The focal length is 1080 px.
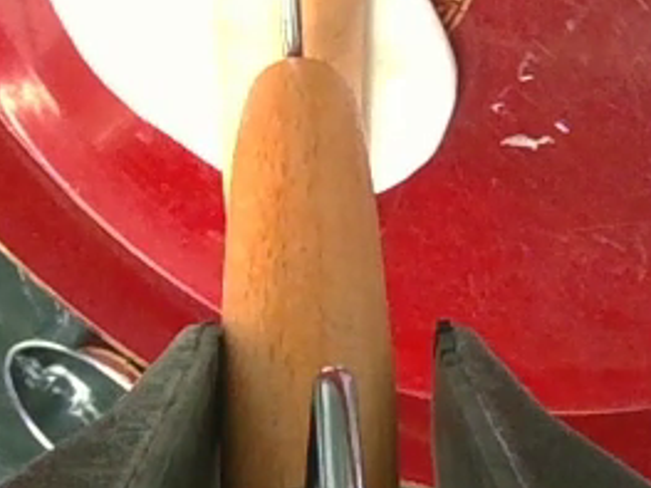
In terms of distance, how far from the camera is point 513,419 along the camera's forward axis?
10.7 cm

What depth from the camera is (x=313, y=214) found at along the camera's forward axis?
157 mm

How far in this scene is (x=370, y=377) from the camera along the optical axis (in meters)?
0.14

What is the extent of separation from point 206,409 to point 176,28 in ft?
0.51

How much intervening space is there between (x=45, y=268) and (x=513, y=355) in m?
0.14

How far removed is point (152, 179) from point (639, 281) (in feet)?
0.45

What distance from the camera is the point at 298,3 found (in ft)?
0.64

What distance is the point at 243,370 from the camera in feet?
0.46

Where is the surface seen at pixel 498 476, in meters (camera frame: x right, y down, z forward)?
(0.015, 0.020, 0.094)

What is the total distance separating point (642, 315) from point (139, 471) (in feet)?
0.59

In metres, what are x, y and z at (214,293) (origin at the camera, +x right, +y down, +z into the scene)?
(-0.033, 0.014, 0.318)

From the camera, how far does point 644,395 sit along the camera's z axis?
263mm

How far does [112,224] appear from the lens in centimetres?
32.1

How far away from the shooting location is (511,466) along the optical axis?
9.5 cm

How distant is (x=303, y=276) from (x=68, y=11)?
0.514 ft

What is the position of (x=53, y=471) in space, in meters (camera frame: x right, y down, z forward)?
(-0.023, 0.020, 0.094)

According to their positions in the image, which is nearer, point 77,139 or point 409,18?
point 409,18

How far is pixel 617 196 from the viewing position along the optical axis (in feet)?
0.76

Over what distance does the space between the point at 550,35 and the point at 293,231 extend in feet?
0.28
